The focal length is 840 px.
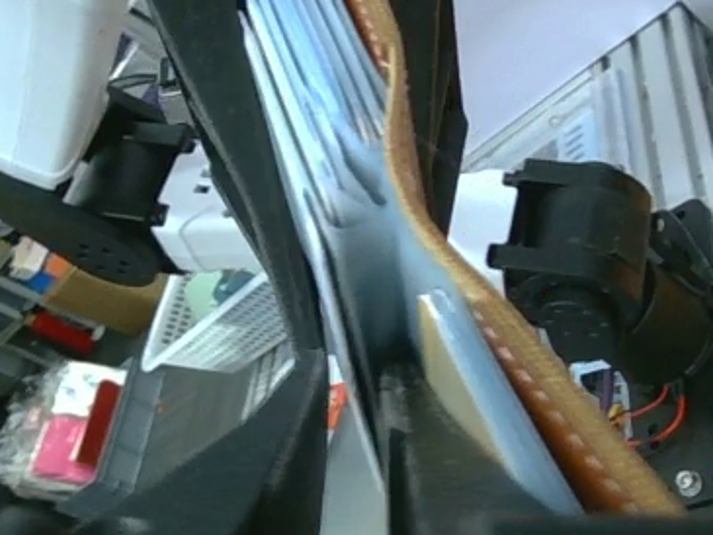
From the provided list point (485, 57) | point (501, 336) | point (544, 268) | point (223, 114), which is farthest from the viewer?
point (485, 57)

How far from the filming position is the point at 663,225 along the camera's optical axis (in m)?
0.511

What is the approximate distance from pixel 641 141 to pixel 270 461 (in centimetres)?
57.3

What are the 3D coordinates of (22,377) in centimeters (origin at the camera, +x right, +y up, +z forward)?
(-178.7, -59.2, 459.3)

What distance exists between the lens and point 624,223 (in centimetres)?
40.9

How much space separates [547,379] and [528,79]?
2.170ft

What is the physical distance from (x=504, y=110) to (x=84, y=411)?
327.3cm

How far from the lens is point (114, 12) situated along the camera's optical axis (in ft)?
1.118

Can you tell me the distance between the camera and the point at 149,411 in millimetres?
3726

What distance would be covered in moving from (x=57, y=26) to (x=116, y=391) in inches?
141.66

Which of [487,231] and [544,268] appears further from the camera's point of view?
[487,231]

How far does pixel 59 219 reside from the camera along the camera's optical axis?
0.452 m

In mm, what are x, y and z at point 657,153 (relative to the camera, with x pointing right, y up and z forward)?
(216, 82, 592)

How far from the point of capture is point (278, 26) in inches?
5.48

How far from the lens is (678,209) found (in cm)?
53.5

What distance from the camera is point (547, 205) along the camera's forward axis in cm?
41.6

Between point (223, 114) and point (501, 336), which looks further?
point (223, 114)
